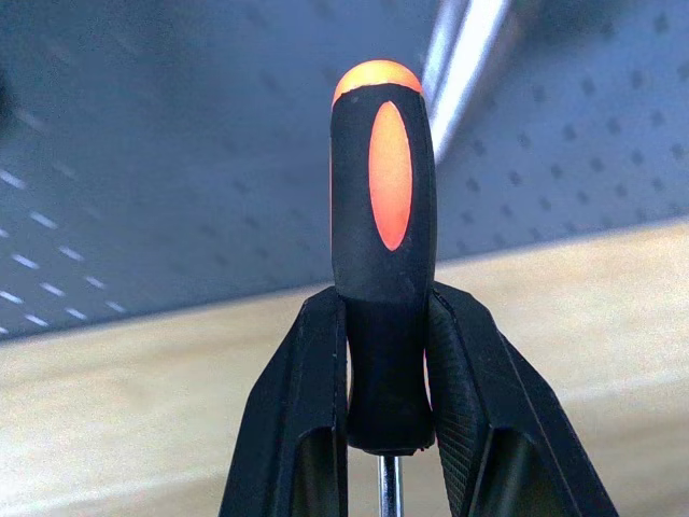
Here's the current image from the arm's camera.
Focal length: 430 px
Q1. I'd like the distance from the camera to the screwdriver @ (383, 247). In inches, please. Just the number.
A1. 3.4

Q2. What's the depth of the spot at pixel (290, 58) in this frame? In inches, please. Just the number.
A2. 7.4

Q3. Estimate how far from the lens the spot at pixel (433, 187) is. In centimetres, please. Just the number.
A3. 9.2

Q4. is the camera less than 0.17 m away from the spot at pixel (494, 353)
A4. yes

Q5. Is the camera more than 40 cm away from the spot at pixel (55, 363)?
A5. no

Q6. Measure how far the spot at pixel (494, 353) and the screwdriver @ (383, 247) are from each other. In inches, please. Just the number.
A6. 1.2

